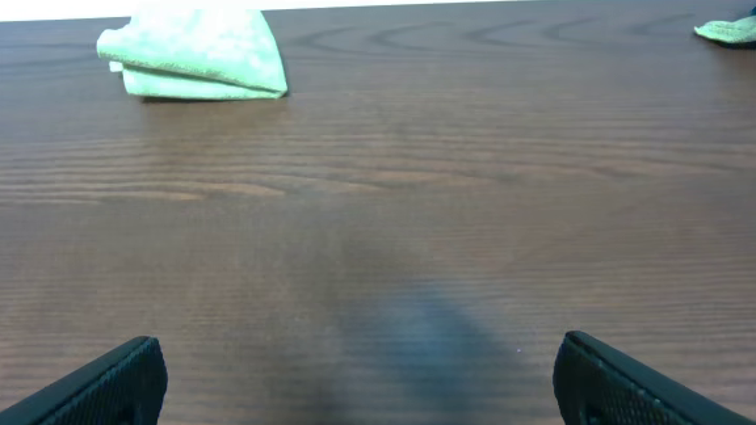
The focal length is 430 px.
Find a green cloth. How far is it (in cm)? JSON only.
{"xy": [187, 53], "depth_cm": 37.5}
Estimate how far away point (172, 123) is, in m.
0.389
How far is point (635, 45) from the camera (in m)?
0.477
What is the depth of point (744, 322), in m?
0.241
